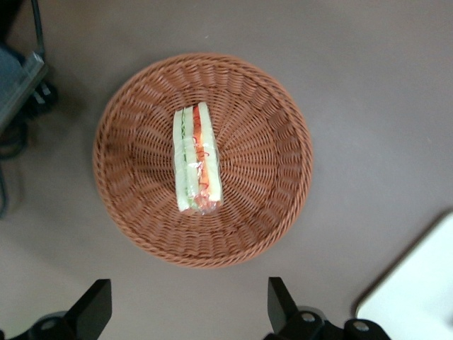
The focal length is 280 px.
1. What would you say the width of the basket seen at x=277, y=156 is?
I'd estimate 11.4 in.
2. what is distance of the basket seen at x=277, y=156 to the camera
16.3 in from the camera.
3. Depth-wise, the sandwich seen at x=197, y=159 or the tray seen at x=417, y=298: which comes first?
Closer: the sandwich
